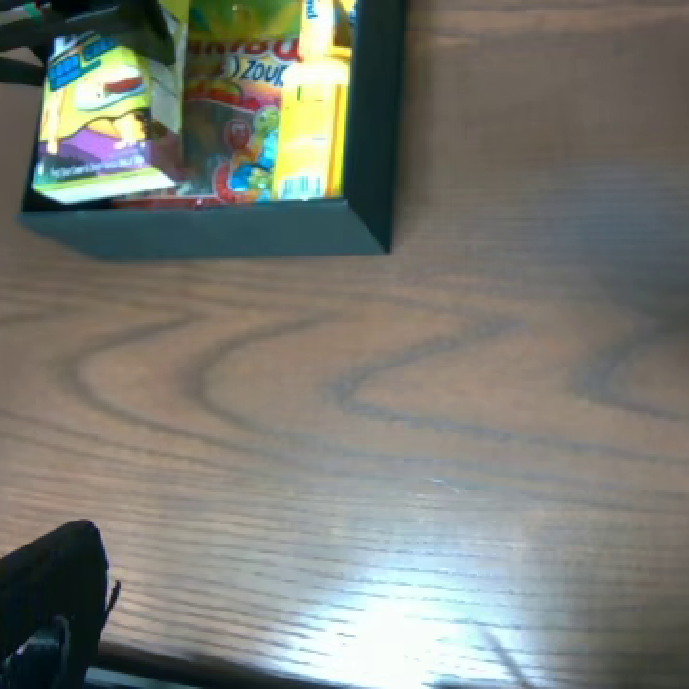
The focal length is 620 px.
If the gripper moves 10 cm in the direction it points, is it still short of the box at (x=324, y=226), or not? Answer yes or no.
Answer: yes
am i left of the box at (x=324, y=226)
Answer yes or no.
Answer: no
